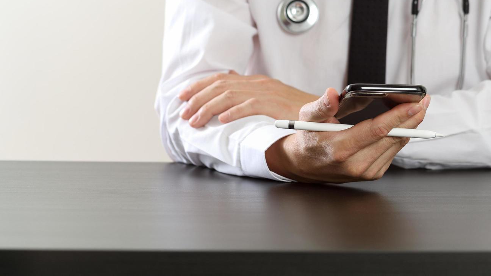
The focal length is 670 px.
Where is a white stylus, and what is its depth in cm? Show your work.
Location: (343, 127)
Edge pixels: (274, 123), (443, 135)
Apparent size = √((443 - 274)² + (135 - 123)²) = 169 px
Real size ≈ 16.7 cm
Depth = focal length · real size / apparent size = 670 · 16.7 / 169 = 66.2 cm
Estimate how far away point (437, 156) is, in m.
0.959
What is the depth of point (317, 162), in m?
0.722
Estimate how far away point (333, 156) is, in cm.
69.9
